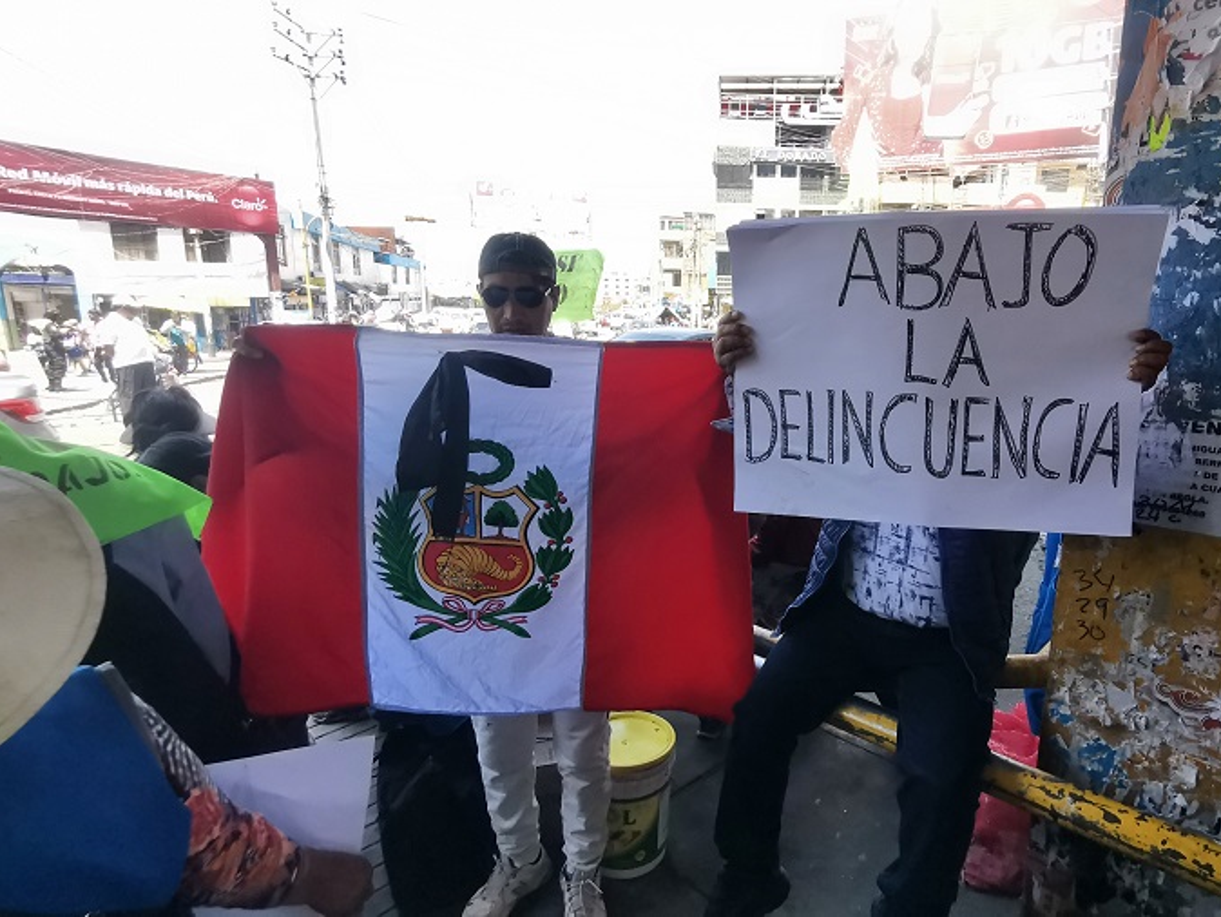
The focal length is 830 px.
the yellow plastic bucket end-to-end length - 0.39 metres
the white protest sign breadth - 0.66 metres
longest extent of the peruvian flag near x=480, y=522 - 1.13 metres
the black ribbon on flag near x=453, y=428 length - 0.40 metres
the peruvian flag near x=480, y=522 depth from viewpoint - 1.73 metres
